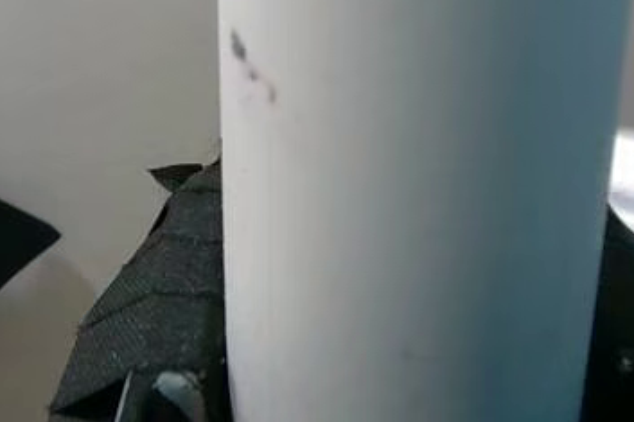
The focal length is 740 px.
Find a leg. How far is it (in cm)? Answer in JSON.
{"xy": [435, 126], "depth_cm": 5.4}
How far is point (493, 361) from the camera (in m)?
0.056
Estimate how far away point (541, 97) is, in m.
0.056
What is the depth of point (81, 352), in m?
0.065
